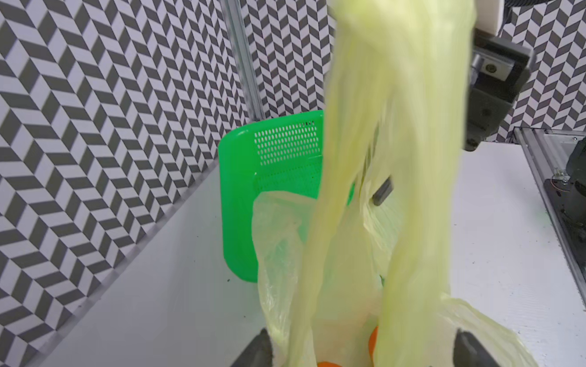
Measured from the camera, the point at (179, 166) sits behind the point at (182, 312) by 188 millimetres.
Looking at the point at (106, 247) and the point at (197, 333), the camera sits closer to the point at (197, 333).
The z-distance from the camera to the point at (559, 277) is 379 millimetres.
